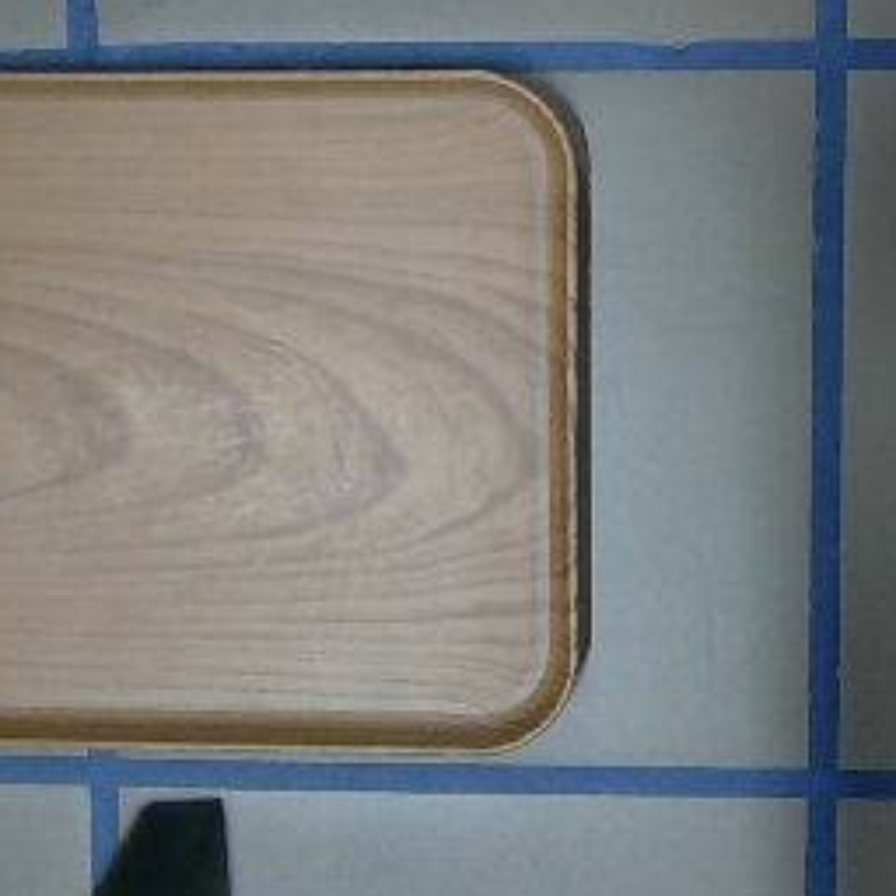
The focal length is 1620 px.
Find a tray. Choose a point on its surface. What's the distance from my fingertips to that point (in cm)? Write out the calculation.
Where the fingertips would meet: at (712, 831), depth ≈ 16.0 cm
Tray: at (99, 411), depth ≈ 53.6 cm
Forward = object depth − fingertip depth = 53.6 − 16.0 = 37.6 cm
Right of the fingertips ≈ -17.5 cm
Down from the fingertips ≈ -0.2 cm
Total distance = √(forward² + right² + down²) = √(37.6² + (-17.5)² + (-0.2)²) = 41.5 cm
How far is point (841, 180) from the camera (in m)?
0.519
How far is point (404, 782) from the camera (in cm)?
54.3
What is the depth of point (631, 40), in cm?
51.9
